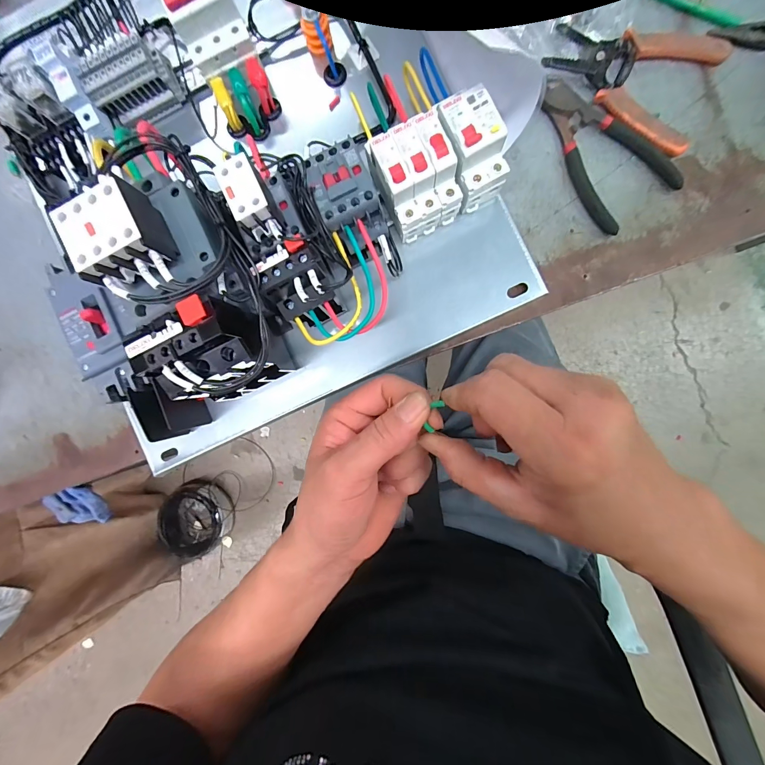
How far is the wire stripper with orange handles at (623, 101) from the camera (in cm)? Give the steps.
Opposite edges: (542, 63), (731, 46)
True span ≈ 17.6 cm
Span in the image = √((731 − 542)² + (63 − 46)²) = 190 px
Focal length ≈ 350 px
Depth = focal length × true span ÷ span in the image = 350 × 17.6 ÷ 190 = 32.4 cm
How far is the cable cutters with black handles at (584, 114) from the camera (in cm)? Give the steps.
Opposite edges: (548, 79), (680, 189)
True span ≈ 16.2 cm
Span in the image = √((680 − 548)² + (189 − 79)²) = 172 px
Depth = focal length × true span ÷ span in the image = 350 × 16.2 ÷ 172 = 33.0 cm
